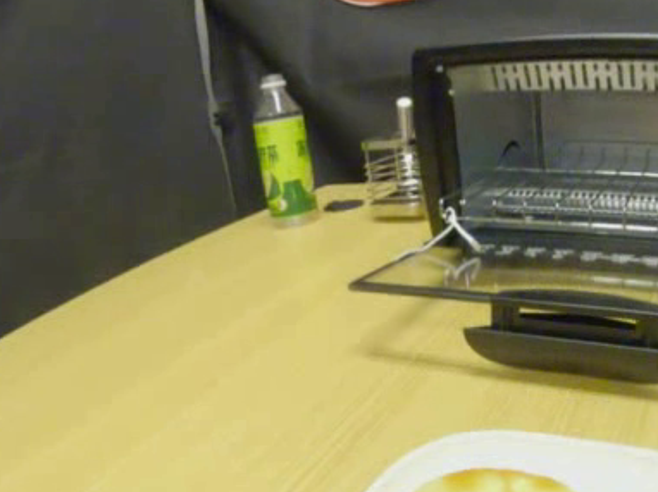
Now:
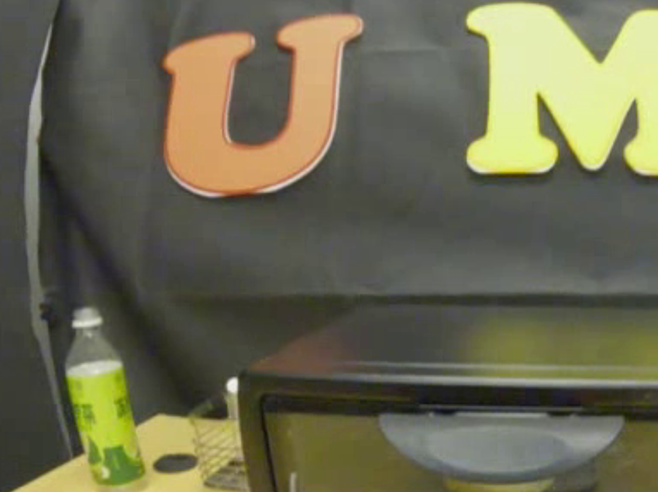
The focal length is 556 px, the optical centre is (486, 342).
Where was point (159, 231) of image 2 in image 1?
[324, 36]
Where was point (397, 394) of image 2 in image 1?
[540, 52]
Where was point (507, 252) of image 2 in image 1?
hidden
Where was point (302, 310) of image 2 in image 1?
hidden
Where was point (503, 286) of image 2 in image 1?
hidden
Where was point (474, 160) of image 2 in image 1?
out of view
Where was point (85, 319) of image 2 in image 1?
[271, 84]
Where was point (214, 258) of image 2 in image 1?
[379, 55]
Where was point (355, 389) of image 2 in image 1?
[509, 51]
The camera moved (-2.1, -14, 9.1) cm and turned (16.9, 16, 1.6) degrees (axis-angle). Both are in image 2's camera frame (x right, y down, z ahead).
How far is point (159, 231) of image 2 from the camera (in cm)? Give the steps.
Match in image 1: (324, 36)
Lens distortion: too large to triangulate
Depth ≈ 65.1 cm
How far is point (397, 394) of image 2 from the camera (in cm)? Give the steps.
Match in image 1: (540, 52)
Lens distortion: too large to triangulate
Depth ≈ 25.4 cm
